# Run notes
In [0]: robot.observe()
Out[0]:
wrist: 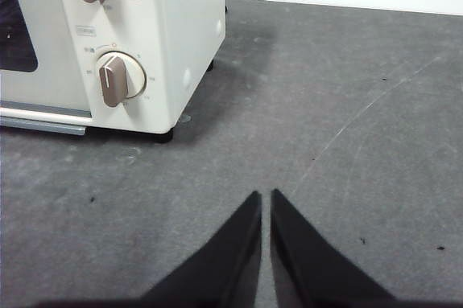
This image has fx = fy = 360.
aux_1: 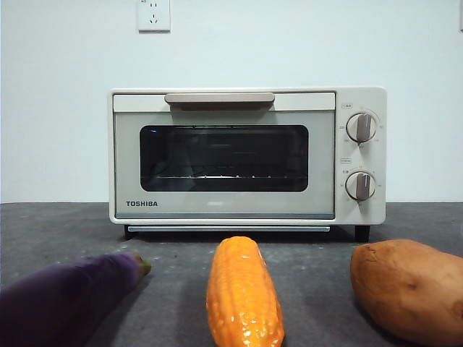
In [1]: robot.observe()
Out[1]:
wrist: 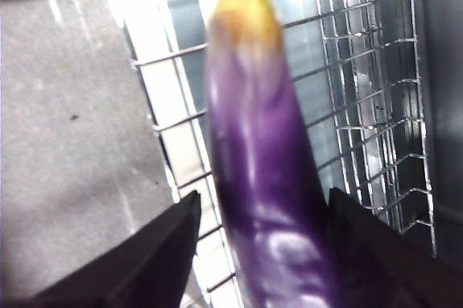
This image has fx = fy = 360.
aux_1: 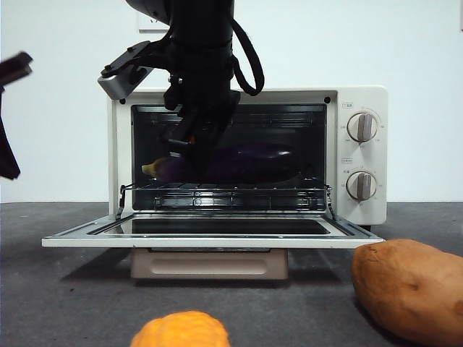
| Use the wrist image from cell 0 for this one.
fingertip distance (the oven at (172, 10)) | 18.2 centimetres |
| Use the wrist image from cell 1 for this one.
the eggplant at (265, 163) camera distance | 11.3 centimetres |
